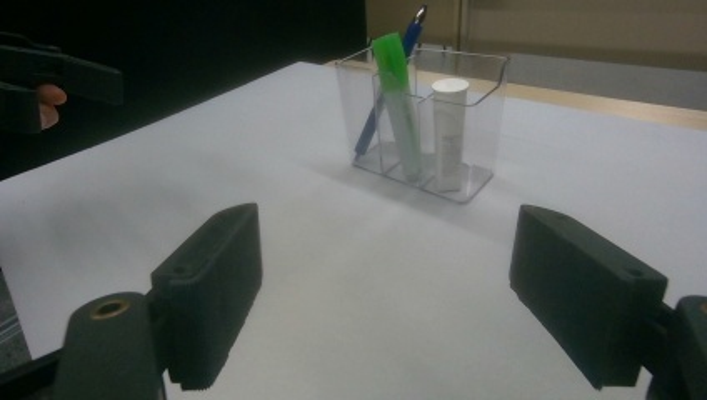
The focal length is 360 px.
What's the camera's distance to the spot at column 692, row 277?
=> About 217 mm.
Where along the depth axis is the spot at column 689, row 235, counting from the camera?
=> About 243 mm.
Need depth of the spot at column 656, row 20 from the camera.
=> About 1245 mm.
From the camera, how far is the spot at column 539, row 115?
=> About 402 mm.
Depth of the spot at column 646, row 60 from the viewer?
=> About 1330 mm.
